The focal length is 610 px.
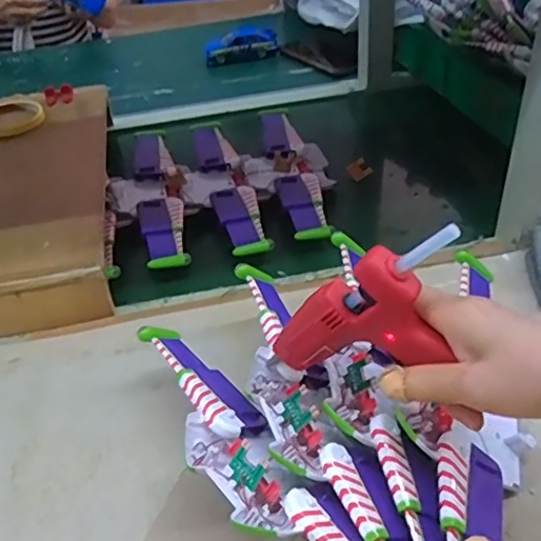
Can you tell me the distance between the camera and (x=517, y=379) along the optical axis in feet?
1.021

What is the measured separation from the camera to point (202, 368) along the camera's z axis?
47.8cm

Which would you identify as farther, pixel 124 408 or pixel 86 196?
pixel 86 196

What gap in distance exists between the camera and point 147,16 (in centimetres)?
181.9

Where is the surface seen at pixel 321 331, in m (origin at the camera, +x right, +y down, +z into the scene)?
(0.032, 0.038, 0.382)

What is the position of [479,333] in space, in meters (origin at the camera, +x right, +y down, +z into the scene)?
(0.112, 0.033, 0.328)

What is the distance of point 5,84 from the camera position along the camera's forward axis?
110.1 centimetres

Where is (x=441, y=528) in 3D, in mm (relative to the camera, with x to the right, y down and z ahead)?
(102, 154, 366)

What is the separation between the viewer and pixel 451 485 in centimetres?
37.6

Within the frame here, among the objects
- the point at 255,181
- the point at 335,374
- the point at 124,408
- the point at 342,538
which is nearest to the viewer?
the point at 342,538

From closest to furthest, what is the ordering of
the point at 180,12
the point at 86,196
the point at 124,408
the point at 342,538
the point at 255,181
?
the point at 342,538, the point at 124,408, the point at 86,196, the point at 255,181, the point at 180,12

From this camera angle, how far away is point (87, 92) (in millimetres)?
881

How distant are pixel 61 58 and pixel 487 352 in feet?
3.773

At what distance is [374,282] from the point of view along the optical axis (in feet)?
1.124

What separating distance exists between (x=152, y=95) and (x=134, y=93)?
40mm

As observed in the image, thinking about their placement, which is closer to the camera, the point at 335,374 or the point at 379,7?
the point at 335,374

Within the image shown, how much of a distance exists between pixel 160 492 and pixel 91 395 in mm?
121

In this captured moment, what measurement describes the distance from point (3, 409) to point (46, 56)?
0.913 metres

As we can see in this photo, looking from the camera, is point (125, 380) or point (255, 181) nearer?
point (125, 380)

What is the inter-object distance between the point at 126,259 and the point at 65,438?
22.7cm

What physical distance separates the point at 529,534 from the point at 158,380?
0.303m

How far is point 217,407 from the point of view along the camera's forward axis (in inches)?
16.57

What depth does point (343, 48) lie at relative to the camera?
1.060m
